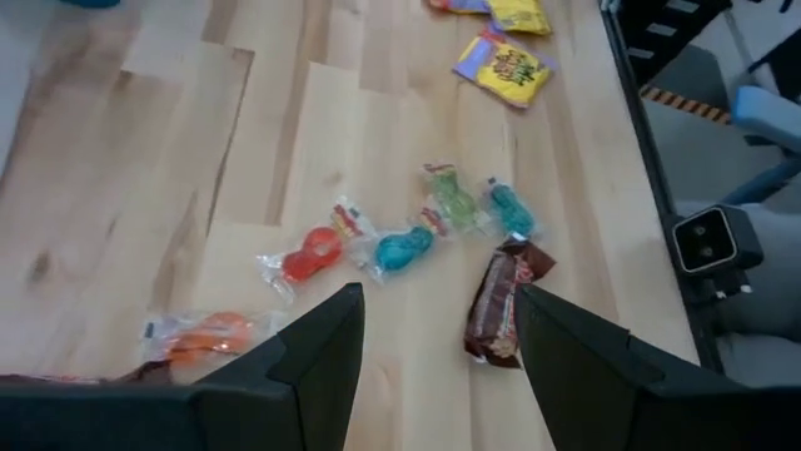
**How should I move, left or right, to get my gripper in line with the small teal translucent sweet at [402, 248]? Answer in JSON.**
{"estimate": "left"}

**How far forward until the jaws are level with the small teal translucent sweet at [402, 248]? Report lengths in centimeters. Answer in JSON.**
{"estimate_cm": 15.9}

